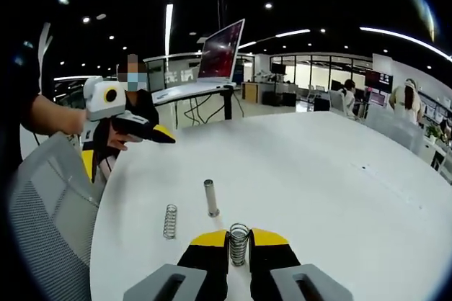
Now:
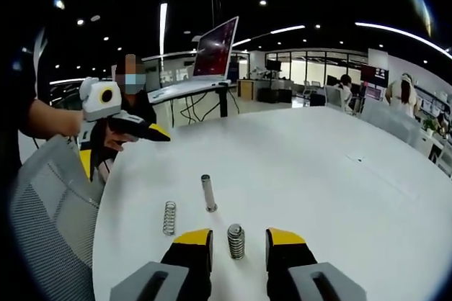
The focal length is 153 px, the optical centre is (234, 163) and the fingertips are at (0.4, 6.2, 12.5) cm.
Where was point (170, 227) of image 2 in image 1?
[171, 231]
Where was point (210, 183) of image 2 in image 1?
[212, 188]
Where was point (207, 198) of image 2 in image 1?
[210, 203]
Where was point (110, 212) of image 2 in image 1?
[111, 211]
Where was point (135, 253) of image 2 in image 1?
[136, 255]
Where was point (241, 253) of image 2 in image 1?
[242, 258]
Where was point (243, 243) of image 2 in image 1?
[245, 250]
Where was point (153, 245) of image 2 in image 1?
[154, 249]
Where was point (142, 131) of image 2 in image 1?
[146, 132]
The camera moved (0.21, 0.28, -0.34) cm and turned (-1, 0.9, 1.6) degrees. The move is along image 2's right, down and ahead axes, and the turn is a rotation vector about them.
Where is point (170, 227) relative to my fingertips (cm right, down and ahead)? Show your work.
In image 1: (171, 231)
Lens distortion: too large to triangulate
Depth by eye: about 18.5 cm
Right of the camera: about -8.8 cm
Down from the camera: about 8.8 cm
Offset = (right, down, depth) - fingertips = (-8.8, 8.8, 18.5) - (0.4, 6.2, 12.5) = (-9.2, 2.6, 6.0) cm
Would closing now pinch that exact spot? no
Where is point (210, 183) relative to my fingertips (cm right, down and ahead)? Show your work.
In image 1: (212, 188)
Lens distortion: small
With the camera's turn undone = (212, 188) rotated by (1, -0.9, -1.6) degrees = (210, 186)
Shift in y = 186 - 183 = 3 px, too small to triangulate
Depth by eye: about 18.8 cm
Right of the camera = (x - centre x) * depth / focal length = (210 - 234) * 18.8 / 153 = -2.9 cm
Down from the camera = (y - centre y) * depth / focal length = (183 - 163) * 18.8 / 153 = 2.5 cm
Offset = (right, down, depth) - fingertips = (-2.9, 2.5, 18.8) - (0.4, 6.2, 12.5) = (-3.3, -3.7, 6.3) cm
Would closing now pinch that exact spot? no
